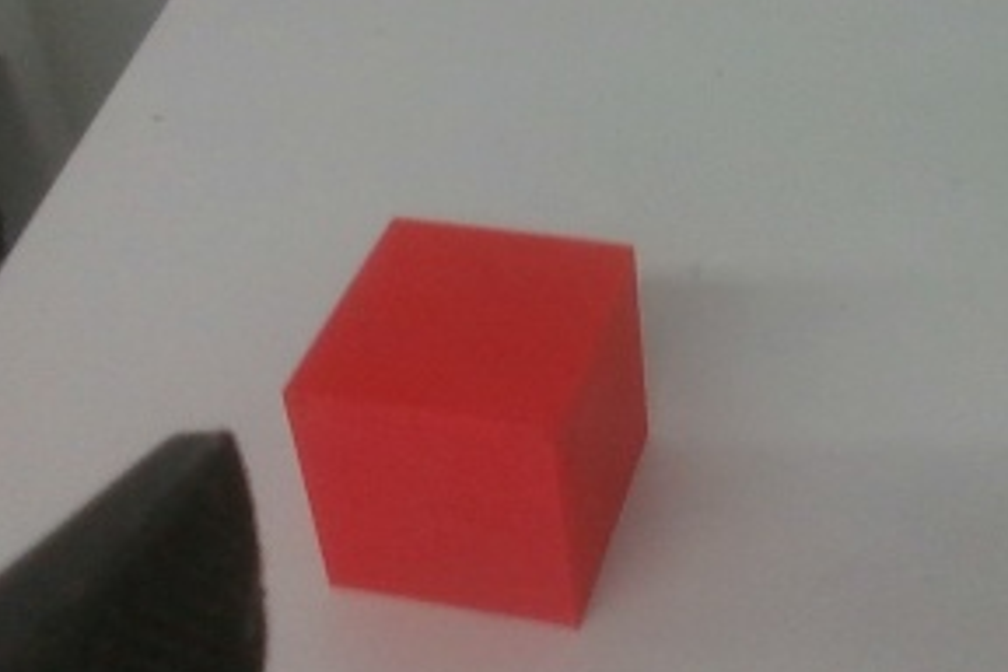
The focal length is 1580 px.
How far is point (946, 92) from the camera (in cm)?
43.6
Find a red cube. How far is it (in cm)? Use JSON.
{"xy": [470, 376], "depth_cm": 27.7}
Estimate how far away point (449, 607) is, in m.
0.300
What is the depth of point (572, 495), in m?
0.282
